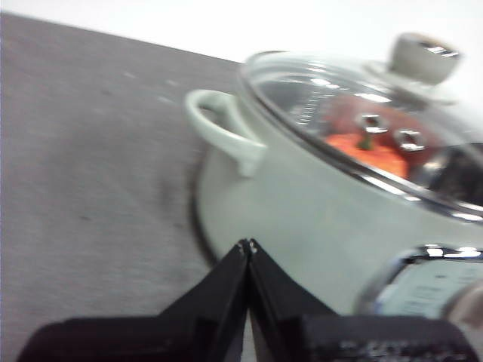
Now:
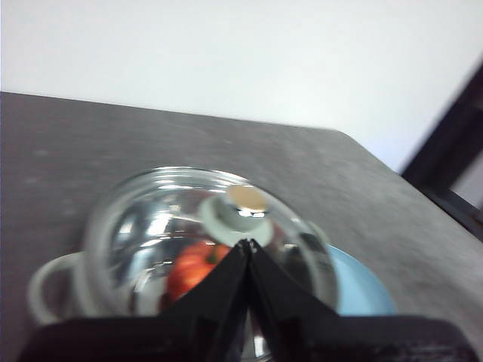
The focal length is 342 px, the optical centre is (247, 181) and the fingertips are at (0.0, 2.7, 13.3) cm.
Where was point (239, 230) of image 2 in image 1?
[423, 79]
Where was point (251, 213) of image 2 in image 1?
[442, 52]
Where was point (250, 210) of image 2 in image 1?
[440, 48]
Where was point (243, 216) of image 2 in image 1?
[433, 53]
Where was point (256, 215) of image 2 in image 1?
[448, 55]
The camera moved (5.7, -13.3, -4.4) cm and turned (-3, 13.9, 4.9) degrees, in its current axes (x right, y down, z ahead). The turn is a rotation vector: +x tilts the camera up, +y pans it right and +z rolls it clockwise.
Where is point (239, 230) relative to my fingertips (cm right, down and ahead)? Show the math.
Same point in image 1: (423, 79)
Lens distortion: small
With the camera's turn undone = (423, 79) rotated by (3, -13.9, -4.9) degrees = (321, 58)
Parallax in y = 58 - 230 = -172 px
Pixels from centre = 58 - 181 = -123 px
Depth = (focal length · move down - pixels from centre · move ahead) / parallax = (342 · (-13.3) - (-123) · (-4.4)) / (-172) = (-4548.6 - 541.2) / (-172) = -5089.8 / (-172) = 29.6 cm
Right of the camera = (x - centre x) · depth / focal length = (239 - 247) · 29.6 / 342 = -0.7 cm
Down from the camera = (y - centre y) · depth / focal length = (230 - 181) · 29.6 / 342 = 4.2 cm
From the fingertips = (right, down, depth) - fingertips = (-0.7, 4.2, 29.6) - (0.0, 2.7, 13.3) = (-0.7, 1.5, 16.3) cm
Between the fingers? no
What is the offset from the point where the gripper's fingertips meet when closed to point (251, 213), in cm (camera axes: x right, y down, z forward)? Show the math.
Same point in image 1: (442, 52)
Lens distortion: small
With the camera's turn undone = (442, 52) rotated by (3, -13.9, -4.9) degrees = (336, 33)
Parallax in y = 33 - 213 = -180 px
Pixels from centre = 33 - 181 = -148 px
Depth = (focal length · move down - pixels from centre · move ahead) / parallax = (342 · (-13.3) - (-148) · (-4.4)) / (-180) = (-4548.6 - 651.2) / (-180) = -5199.8 / (-180) = 28.9 cm
Right of the camera = (x - centre x) · depth / focal length = (251 - 247) · 28.9 / 342 = 0.3 cm
Down from the camera = (y - centre y) · depth / focal length = (213 - 181) · 28.9 / 342 = 2.7 cm
From the fingertips = (right, down, depth) - fingertips = (0.3, 2.7, 28.9) - (0.0, 2.7, 13.3) = (0.3, 0.0, 15.6) cm
Between the fingers? no
